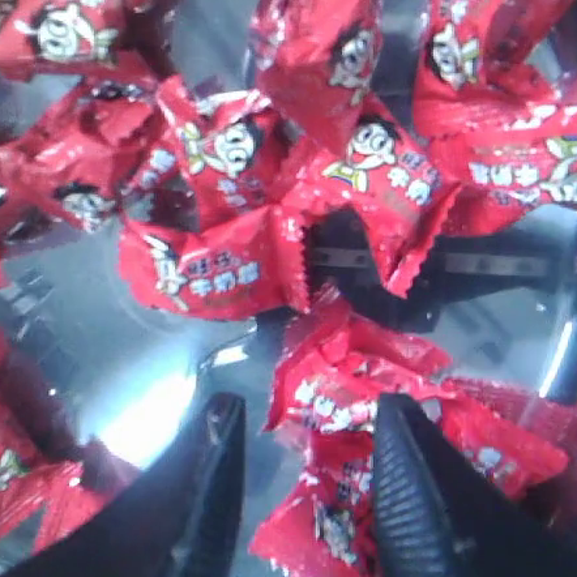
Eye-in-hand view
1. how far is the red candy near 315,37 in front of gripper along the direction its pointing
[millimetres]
17
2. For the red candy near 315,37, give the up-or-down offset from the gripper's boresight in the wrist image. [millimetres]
70 up
